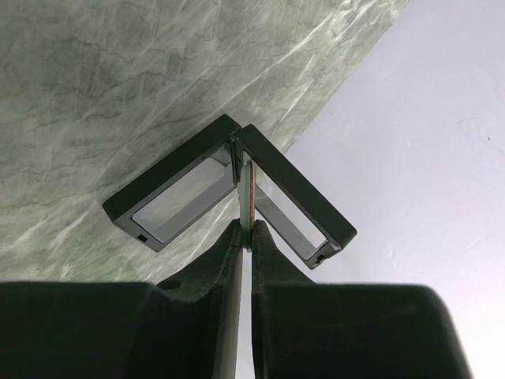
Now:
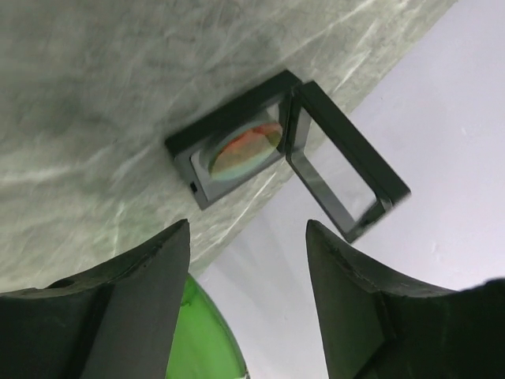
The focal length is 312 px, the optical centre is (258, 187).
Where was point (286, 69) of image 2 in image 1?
[225, 114]
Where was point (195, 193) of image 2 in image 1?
[145, 241]
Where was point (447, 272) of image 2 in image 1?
[404, 277]
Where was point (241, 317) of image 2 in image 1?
hidden
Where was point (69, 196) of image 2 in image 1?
[0, 275]
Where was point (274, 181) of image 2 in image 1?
[231, 205]
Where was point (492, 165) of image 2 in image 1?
[437, 174]
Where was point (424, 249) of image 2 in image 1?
[382, 257]
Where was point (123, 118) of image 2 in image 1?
[51, 195]
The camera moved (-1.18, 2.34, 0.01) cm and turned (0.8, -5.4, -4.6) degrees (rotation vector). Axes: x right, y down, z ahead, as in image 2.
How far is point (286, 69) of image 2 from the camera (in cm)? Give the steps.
Same point in image 1: (225, 114)
Lens distortion: small
Without the rotation = (225, 114) rotated by (-0.8, 5.4, 4.6) degrees = (260, 118)
Parallax in y = 118 - 69 = 49 px
Pixels from centre = 118 - 187 = -69 px
Depth = (focal length * move down - pixels from centre * move ahead) / parallax = (312 * 2.34 - (-69) * 0.01) / 49 = (730.08 - (-0.69)) / 49 = 730.77 / 49 = 14.9 cm
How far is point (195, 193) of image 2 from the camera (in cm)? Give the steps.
Same point in image 1: (145, 241)
Lens distortion: small
Without the rotation = (145, 241) rotated by (-0.8, 5.4, 4.6) degrees = (173, 236)
Parallax in y = 236 - 193 = 43 px
Pixels from centre = 236 - 187 = 49 px
Depth = (focal length * move down - pixels from centre * move ahead) / parallax = (312 * 2.34 - 49 * 0.01) / 43 = (730.08 - 0.49) / 43 = 729.59 / 43 = 17.0 cm
